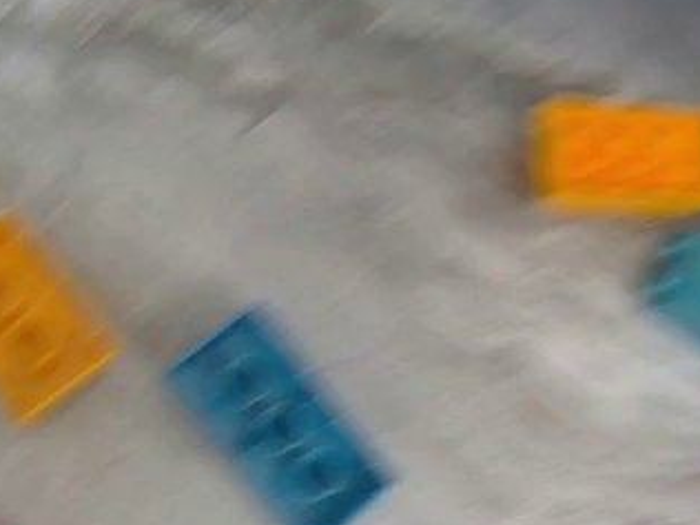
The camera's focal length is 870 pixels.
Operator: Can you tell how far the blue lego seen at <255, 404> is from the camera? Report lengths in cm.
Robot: Approx. 23.7 centimeters.
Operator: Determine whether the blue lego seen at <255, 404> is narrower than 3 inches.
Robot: Yep.
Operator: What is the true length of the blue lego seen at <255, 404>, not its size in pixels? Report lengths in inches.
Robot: Approx. 2.4 inches.
